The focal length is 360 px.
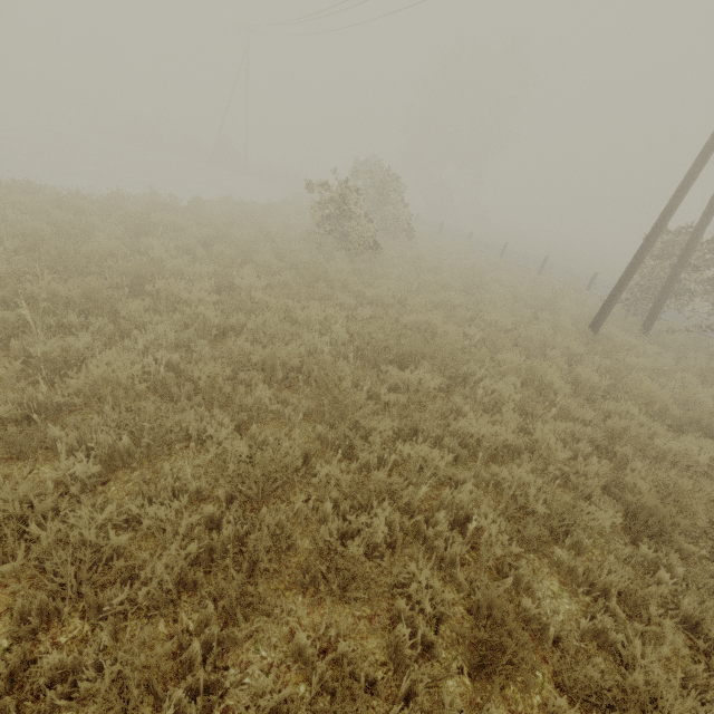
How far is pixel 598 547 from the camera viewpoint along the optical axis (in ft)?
12.8

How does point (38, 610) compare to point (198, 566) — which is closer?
point (38, 610)

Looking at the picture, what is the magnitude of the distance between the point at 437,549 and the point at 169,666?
2.13 meters

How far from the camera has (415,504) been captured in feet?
11.8

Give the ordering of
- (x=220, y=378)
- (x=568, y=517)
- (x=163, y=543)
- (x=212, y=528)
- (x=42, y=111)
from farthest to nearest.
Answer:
1. (x=42, y=111)
2. (x=220, y=378)
3. (x=568, y=517)
4. (x=212, y=528)
5. (x=163, y=543)

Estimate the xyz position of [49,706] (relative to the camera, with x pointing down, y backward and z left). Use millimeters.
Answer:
(1903, -1942, 1672)

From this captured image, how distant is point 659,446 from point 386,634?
17.3 ft

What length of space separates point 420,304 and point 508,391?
126 inches

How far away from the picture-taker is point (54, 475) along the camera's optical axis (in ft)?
9.48

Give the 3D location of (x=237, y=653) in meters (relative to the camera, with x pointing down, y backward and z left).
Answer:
(2.01, -2.42, 0.81)

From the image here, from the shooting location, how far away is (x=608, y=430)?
5.46 m

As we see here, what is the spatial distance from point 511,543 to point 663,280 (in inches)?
487

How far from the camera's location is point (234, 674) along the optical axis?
7.06ft

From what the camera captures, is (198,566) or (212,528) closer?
(198,566)

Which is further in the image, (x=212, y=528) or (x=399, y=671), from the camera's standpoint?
(x=212, y=528)

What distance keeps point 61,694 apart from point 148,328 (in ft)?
14.3

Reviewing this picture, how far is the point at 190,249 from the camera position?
30.5 feet

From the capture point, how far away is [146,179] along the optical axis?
70.0 ft

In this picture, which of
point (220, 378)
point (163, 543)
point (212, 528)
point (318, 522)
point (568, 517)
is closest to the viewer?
point (163, 543)

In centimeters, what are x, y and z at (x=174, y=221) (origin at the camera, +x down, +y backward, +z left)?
(-402, -1059, 541)

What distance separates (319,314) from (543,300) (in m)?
9.70
